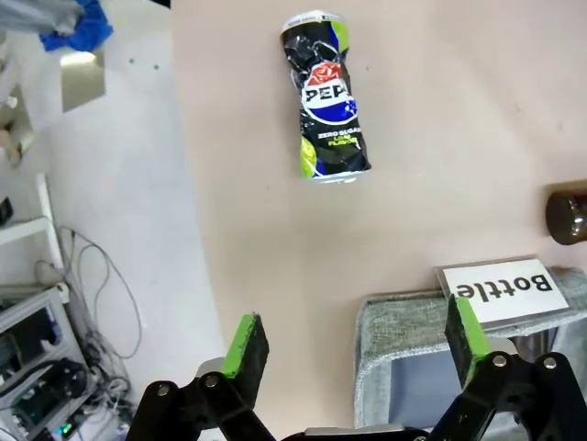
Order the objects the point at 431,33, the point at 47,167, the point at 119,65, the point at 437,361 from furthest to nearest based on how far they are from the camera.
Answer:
1. the point at 47,167
2. the point at 119,65
3. the point at 437,361
4. the point at 431,33

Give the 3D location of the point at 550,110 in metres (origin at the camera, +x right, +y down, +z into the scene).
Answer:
(0.257, -0.115, 0.247)

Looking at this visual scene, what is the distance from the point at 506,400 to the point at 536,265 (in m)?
0.262

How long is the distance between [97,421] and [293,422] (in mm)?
1646

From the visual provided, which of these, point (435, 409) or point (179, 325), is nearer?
point (435, 409)

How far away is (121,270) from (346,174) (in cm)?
140.5

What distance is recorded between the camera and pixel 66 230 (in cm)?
135.8

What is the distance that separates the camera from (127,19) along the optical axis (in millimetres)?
1121

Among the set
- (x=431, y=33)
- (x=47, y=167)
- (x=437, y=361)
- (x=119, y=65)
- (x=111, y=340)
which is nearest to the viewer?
(x=431, y=33)

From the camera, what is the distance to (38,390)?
3.560 ft

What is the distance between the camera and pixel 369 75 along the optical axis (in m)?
0.269

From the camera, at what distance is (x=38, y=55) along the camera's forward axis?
121.4 centimetres

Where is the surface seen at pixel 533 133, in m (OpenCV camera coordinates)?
(0.233, -0.089, 0.256)

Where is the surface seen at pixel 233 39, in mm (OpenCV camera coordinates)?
(-57, -175, 276)

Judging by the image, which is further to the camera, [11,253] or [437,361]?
[11,253]

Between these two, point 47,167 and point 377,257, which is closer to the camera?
point 377,257

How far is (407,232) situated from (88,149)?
1453 millimetres

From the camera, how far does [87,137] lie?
4.129 ft

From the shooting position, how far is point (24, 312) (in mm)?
1113

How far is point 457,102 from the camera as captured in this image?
26.3cm

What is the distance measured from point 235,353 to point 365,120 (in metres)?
0.233

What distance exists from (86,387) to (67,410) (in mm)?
225

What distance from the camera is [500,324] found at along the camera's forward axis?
0.734 ft
